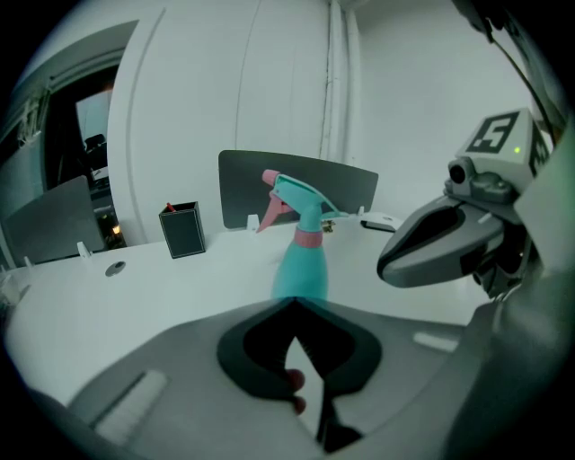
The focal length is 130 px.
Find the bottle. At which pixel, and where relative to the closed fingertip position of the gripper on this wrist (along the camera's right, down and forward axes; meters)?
(301, 265), offset (0.004, -0.017, 0.023)

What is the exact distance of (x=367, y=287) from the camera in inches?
9.82

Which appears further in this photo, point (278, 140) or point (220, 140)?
point (278, 140)

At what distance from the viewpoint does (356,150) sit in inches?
30.09

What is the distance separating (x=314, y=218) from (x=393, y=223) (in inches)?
28.89

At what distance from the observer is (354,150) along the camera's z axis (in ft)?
2.50

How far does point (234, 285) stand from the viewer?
0.24 meters

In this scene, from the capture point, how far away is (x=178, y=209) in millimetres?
300

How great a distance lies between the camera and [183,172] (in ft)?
1.46

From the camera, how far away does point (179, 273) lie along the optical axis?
23.7 centimetres

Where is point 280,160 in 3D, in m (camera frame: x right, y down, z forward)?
(-0.028, -0.214, 0.394)

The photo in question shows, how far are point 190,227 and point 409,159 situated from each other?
3.424 ft

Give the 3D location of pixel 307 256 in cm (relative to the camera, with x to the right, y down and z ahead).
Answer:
(1.8, 2.7, 13.2)

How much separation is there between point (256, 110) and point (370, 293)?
2.562ft

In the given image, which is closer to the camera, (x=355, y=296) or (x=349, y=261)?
(x=355, y=296)

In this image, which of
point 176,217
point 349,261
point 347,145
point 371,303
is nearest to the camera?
point 371,303

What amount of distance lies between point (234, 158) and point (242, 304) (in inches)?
13.83

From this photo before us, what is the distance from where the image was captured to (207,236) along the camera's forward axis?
385 mm
